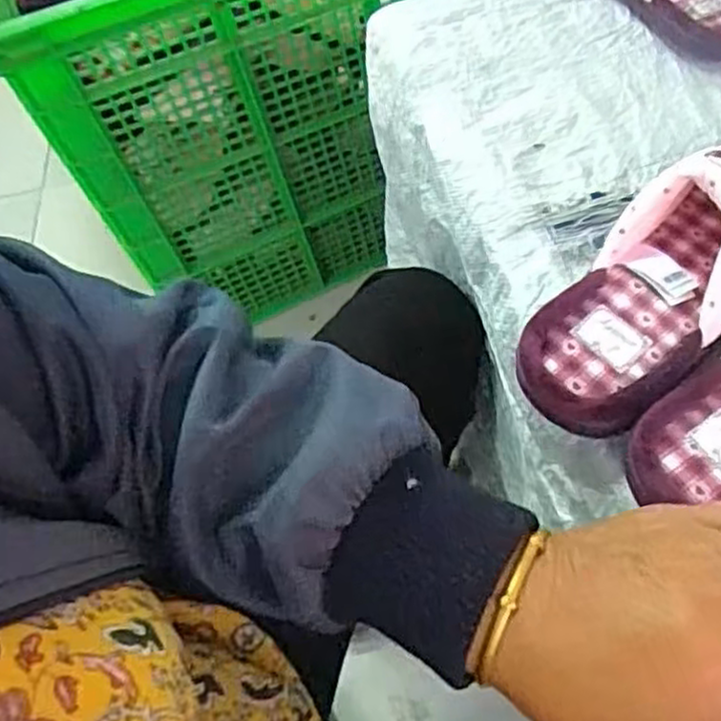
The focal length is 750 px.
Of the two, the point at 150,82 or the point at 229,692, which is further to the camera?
the point at 150,82

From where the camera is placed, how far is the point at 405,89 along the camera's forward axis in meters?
0.56

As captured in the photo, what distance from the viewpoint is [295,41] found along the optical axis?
2.560 feet

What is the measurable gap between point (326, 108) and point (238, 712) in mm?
676

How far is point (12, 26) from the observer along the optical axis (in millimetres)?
644

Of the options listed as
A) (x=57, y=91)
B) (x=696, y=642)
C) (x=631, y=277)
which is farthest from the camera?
(x=57, y=91)

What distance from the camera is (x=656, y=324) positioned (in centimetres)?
37.8

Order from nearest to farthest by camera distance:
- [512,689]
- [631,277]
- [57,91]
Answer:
[512,689]
[631,277]
[57,91]

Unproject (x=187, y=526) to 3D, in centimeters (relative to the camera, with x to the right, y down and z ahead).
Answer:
(-6.5, 6.1, 33.1)

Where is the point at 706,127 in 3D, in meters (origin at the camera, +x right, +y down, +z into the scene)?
(0.243, -0.163, 0.481)

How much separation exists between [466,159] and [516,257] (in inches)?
3.50

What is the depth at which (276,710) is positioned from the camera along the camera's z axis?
1.190 ft

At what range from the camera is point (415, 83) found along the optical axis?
55.0 centimetres

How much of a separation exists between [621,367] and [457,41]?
1.061 ft

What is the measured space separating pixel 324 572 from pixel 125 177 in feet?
2.10

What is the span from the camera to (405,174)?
1.910 feet

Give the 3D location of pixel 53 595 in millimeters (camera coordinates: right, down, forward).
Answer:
(-87, 65, 254)

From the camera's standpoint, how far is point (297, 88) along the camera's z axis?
2.721ft

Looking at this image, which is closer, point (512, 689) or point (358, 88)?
point (512, 689)

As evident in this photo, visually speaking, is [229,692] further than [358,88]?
No

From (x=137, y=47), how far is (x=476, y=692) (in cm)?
72.4

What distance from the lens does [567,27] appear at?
1.799 ft

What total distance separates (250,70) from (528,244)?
1.531ft
